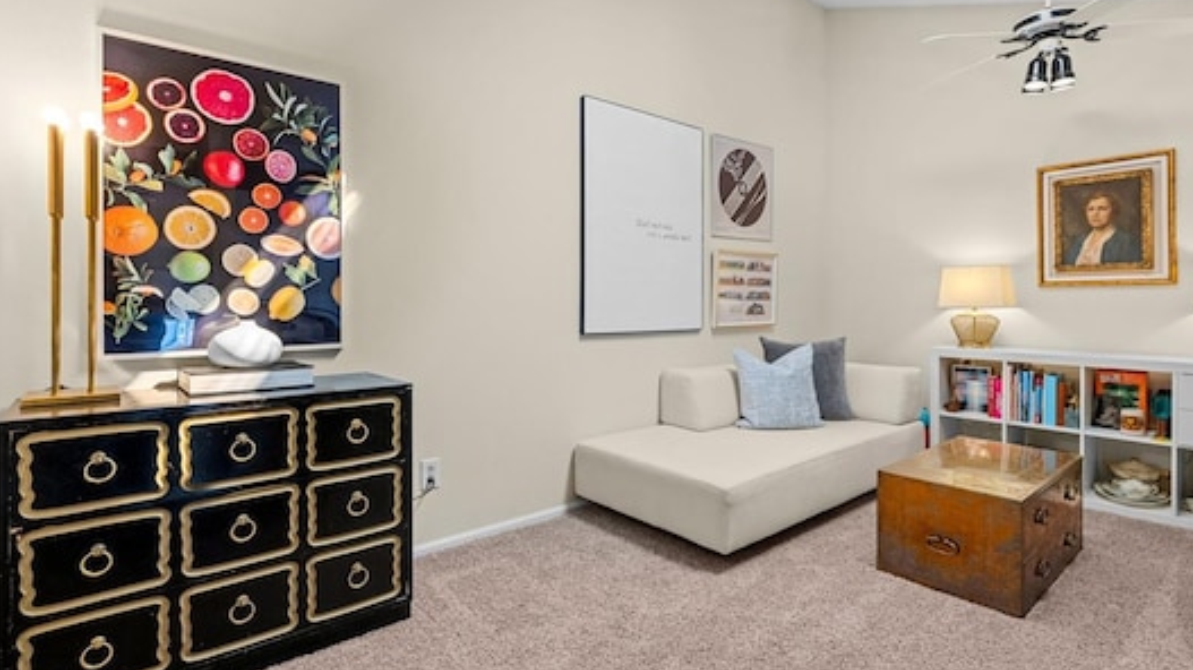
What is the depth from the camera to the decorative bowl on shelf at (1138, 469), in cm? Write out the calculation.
Edge pixels: (1108, 467), (1168, 474)
Actual size parallel to the image plane ≈ 30.7 cm
Size in the image = √((1168 - 1108)² + (474 - 467)²) = 60 px
Focal length ≈ 670 px
Depth = focal length · actual size / size in the image = 670 · 30.7 / 60 = 342.8 cm
